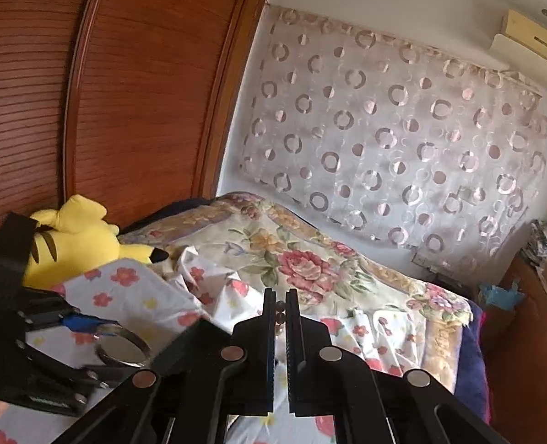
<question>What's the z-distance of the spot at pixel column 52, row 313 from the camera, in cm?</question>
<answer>18.6 cm</answer>
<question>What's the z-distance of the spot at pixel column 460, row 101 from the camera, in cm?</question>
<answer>144.9 cm</answer>
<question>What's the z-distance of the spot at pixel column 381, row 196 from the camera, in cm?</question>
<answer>191.6 cm</answer>
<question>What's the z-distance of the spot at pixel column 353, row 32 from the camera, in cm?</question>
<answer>164.0 cm</answer>
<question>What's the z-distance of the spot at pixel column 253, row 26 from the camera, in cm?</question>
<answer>183.5 cm</answer>
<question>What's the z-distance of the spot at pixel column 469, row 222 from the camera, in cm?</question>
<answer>162.5 cm</answer>
